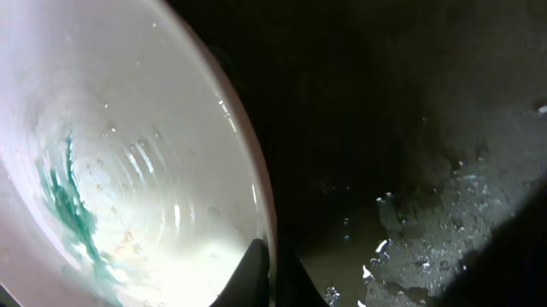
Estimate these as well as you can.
> Where along the depth axis is the plate at (129, 171), counting from the camera? Measure in inches. Roughly is fine.
5 inches.
> The surface at (167, 194) closer than 2 inches to the lens?
Nope.
> What distance is the surface at (78, 288) from the camera at? Measure in inches. Roughly is fine.
About 6 inches from the camera.
> Determine whether the surface at (121, 213) is positioned at a distance of less than 8 inches from the camera.
Yep.
> Range to the surface at (481, 96)? Measure in inches. Roughly is fine.
About 3 inches.
> So how far is the plate at (129, 171) from the surface at (481, 96)? Measure in inches. Roughly is fine.
Looks like 5 inches.
> I'd like the distance from the camera to the surface at (108, 82). Measure in inches. Roughly is fine.
Looks like 4 inches.
